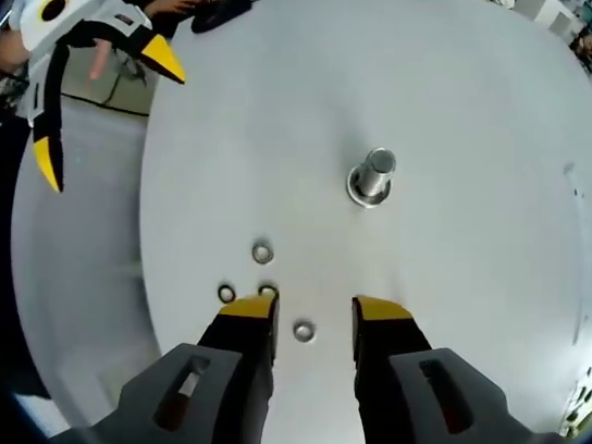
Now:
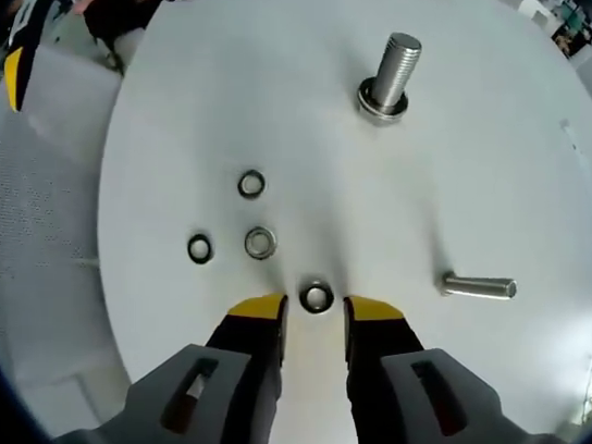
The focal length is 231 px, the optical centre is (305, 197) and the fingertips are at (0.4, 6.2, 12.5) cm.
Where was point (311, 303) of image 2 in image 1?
[301, 334]
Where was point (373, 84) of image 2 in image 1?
[359, 181]
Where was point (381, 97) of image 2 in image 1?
[365, 191]
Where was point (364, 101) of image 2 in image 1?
[352, 192]
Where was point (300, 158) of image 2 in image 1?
[299, 235]
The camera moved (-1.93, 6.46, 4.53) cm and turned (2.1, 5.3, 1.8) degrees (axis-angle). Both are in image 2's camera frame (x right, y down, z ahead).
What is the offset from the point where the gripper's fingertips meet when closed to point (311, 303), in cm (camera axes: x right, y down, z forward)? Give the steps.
In image 1: (301, 334)
Lens distortion: too large to triangulate
Estimated depth: about 12.1 cm
Right of the camera: about 0.3 cm
Down from the camera: about 6.0 cm
From the fingertips = (right, down, depth) - fingertips = (0.3, 6.0, 12.1) - (0.4, 6.2, 12.5) = (-0.1, -0.2, -0.4) cm
Between the fingers? yes
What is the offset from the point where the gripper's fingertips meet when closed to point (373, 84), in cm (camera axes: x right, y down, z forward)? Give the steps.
In image 1: (359, 181)
Lens distortion: too large to triangulate
Estimated depth: about 13.2 cm
Right of the camera: about 4.4 cm
Down from the camera: about -7.3 cm
From the fingertips = (right, down, depth) - fingertips = (4.4, -7.3, 13.2) - (0.4, 6.2, 12.5) = (4.0, -13.5, 0.7) cm
Between the fingers? no
